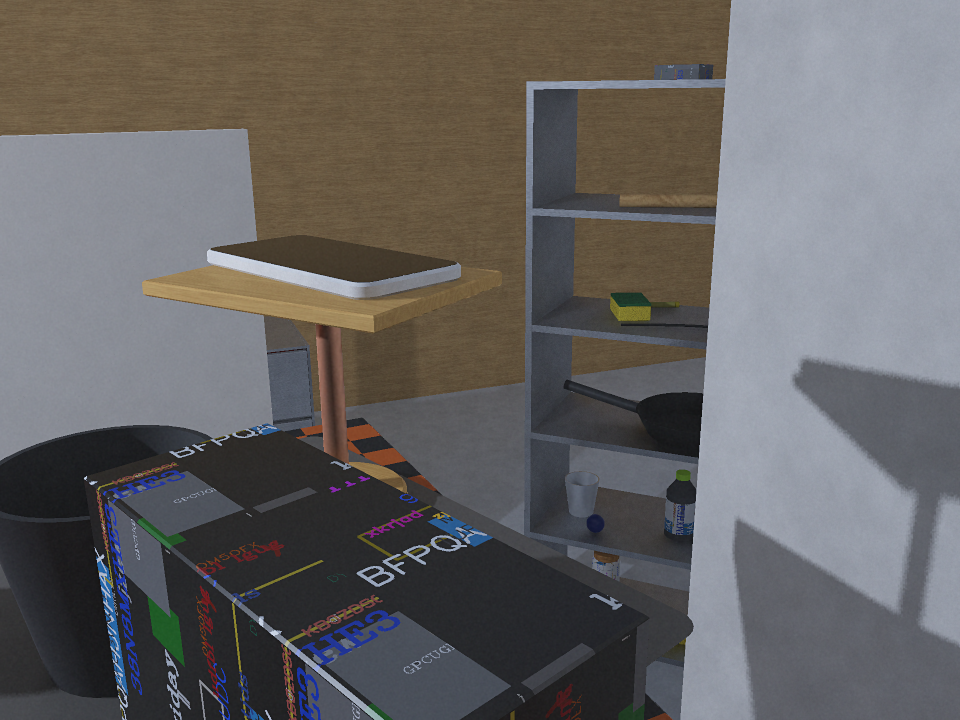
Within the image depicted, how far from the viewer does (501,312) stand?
11.408 ft

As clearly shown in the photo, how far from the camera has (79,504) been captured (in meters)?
0.37

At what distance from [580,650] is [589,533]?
1731 millimetres

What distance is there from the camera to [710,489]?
781 mm

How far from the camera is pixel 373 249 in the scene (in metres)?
0.48

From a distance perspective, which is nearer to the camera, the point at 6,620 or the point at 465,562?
the point at 465,562

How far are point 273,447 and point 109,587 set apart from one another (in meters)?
0.07

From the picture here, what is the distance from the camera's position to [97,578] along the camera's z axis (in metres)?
0.31

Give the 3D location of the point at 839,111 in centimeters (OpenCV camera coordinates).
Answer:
(24.8, -17.1, 59.9)

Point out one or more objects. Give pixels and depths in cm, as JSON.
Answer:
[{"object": "phone", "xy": [335, 266], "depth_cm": 43.1}]

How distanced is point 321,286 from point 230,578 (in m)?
0.21

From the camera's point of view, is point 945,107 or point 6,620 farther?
point 945,107

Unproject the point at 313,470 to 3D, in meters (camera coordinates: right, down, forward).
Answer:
(-0.054, 0.036, 0.281)

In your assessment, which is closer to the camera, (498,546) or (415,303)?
(498,546)

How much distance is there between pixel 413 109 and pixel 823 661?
2.74 m

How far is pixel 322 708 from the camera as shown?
187mm

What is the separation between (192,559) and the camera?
22.9 cm

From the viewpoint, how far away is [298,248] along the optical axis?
481 mm
